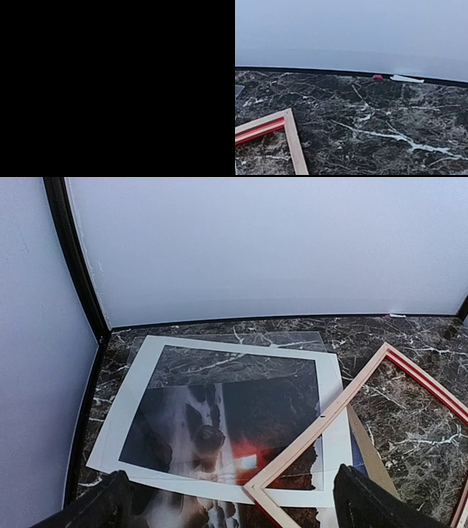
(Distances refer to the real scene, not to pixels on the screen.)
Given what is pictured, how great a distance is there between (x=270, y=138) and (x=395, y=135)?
0.21m

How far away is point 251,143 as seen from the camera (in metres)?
0.47

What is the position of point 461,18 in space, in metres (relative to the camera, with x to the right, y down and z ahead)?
(0.179, -0.120, 0.449)

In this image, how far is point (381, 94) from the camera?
0.51 meters

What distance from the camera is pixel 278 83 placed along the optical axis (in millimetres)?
575

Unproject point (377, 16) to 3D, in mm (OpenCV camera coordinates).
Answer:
(43, -125, 496)

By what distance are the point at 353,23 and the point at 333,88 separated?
126 millimetres

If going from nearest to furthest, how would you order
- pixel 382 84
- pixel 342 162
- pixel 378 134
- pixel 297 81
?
pixel 342 162 → pixel 378 134 → pixel 382 84 → pixel 297 81

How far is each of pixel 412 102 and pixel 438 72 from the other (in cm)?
9.6

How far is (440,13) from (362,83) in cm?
19.2

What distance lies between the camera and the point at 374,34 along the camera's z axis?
20.52 inches

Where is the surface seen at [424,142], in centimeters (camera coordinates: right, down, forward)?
(11.0, 8.2, 41.9)

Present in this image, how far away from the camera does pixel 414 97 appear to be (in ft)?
1.62

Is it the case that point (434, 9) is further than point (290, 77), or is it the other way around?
point (290, 77)

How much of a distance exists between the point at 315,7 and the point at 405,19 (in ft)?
0.54

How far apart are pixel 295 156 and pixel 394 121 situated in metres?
0.17

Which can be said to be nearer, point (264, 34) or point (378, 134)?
point (378, 134)

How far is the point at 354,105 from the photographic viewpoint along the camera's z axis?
19.60 inches

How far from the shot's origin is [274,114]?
47.5 cm

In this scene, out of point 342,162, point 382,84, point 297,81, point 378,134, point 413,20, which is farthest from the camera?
point 297,81

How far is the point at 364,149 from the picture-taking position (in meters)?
0.43

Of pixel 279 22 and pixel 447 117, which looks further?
pixel 279 22

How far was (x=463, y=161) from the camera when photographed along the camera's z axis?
385mm
